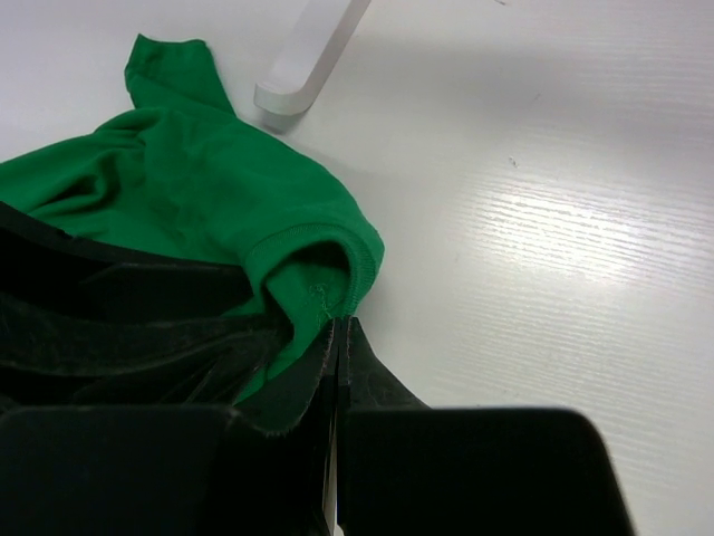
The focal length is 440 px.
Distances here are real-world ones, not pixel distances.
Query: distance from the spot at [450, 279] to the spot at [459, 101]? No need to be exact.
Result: 12 centimetres
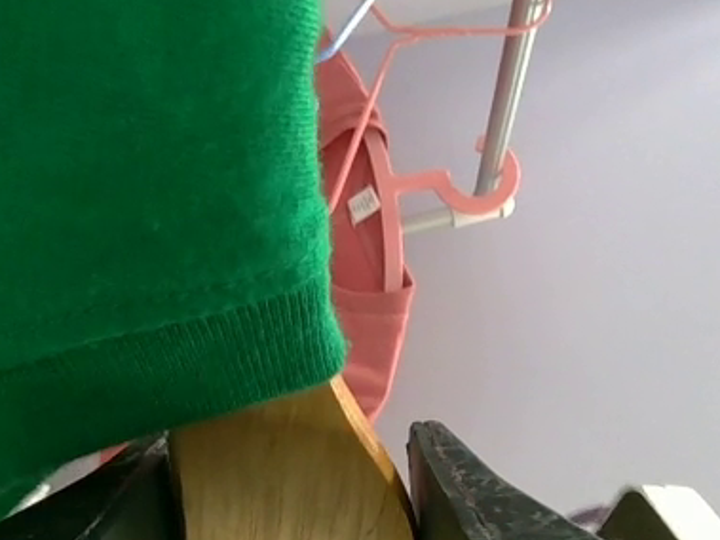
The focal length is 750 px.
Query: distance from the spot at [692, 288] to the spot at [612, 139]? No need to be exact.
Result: 20 centimetres
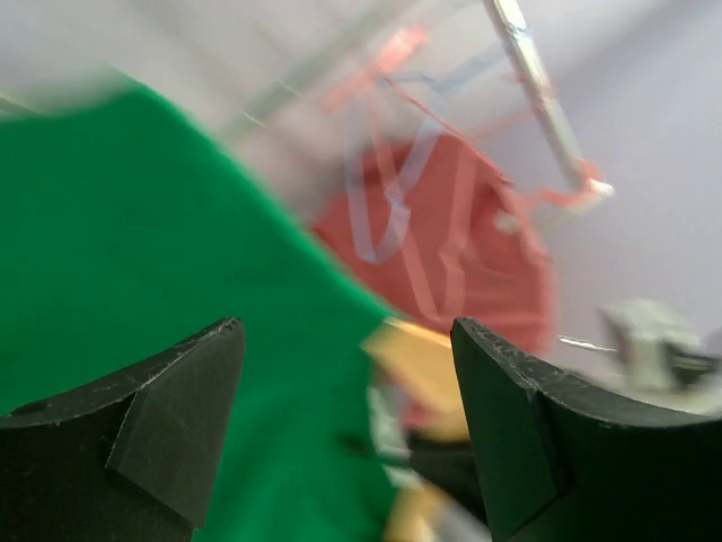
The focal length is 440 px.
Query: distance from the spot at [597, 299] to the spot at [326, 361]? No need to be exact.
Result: 65 centimetres
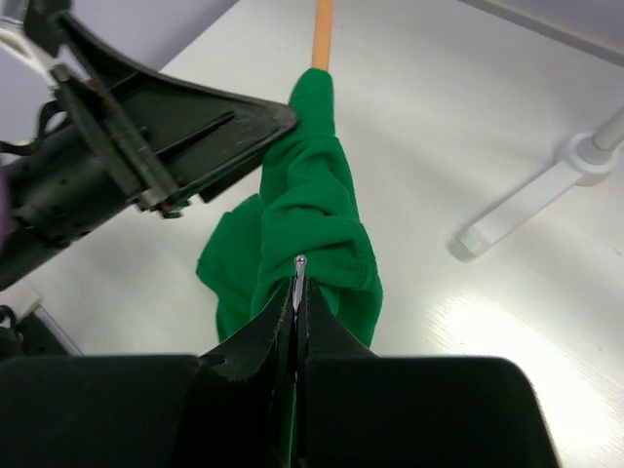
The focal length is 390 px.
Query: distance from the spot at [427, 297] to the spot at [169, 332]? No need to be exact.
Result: 29 centimetres
